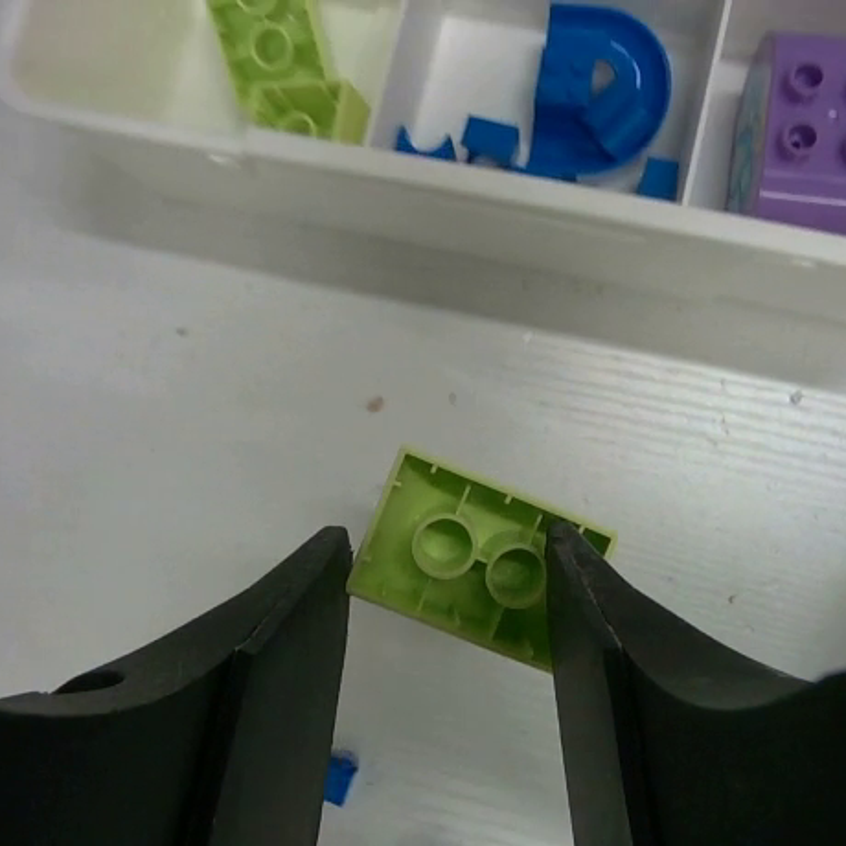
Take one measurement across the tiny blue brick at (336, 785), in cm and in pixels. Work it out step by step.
True size ≈ 1.5 cm
Edge pixels: (330, 803), (347, 754)
Size in pixels = √((347 - 330)² + (803 - 754)²) = 52 px
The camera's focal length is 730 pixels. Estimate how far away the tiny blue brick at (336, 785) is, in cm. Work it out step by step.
Distance from the camera = focal length · true size / size in pixels = 730 · 1.5 / 52 = 21.1 cm
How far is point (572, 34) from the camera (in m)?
0.21
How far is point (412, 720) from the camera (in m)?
0.22
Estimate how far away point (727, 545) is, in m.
0.22
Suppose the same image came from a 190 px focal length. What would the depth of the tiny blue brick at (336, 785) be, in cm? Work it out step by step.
Distance from the camera = focal length · true size / size in pixels = 190 · 1.5 / 52 = 5.5 cm
